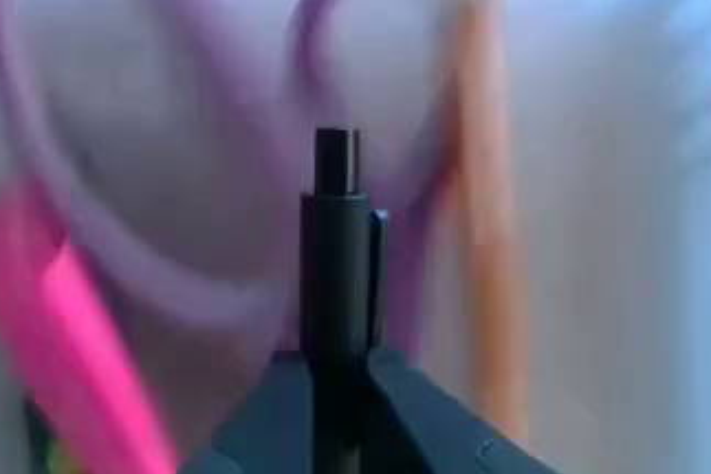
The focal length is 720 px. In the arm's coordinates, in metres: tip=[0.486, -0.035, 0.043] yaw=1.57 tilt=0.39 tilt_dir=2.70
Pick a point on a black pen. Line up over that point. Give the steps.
Black pen: at (337, 234)
Spot straight below the gripper: (273, 346)
Offset right in the picture ≈ -0.001 m
Offset up in the picture ≈ 0.021 m
Picture right, in the arm's axes = (cos(yaw), sin(yaw)) = (cos(1.57), sin(1.57)) = (0.001, 1.000)
Picture up, in the arm's axes = (-sin(yaw), cos(yaw)) = (-1.000, 0.001)
Move = offset right · picture right + offset up · picture up = -0.001 · (0.001, 1.000) + 0.021 · (-1.000, 0.001) = (-0.021, -0.001) m
New position = tip + move = (0.486, -0.035) + (-0.021, -0.001) = (0.465, -0.036) m
Distance to move = √((-0.021)² + (-0.001)²) = 0.021 m
Lined up to begin with (within 0.02 m)? 0.021 ≥ 0.02, so no
